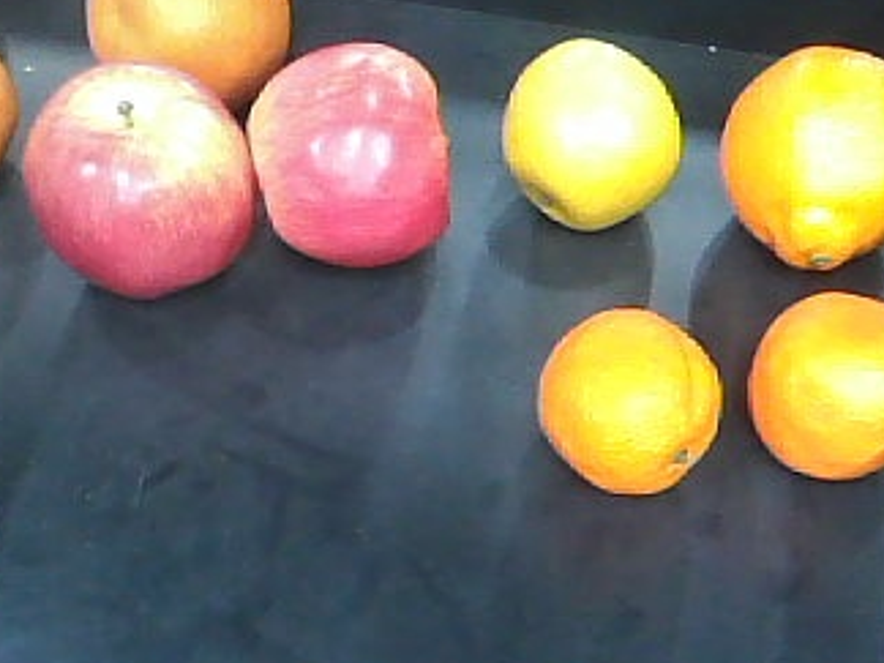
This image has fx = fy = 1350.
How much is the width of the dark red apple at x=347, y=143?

Probably around 83mm.

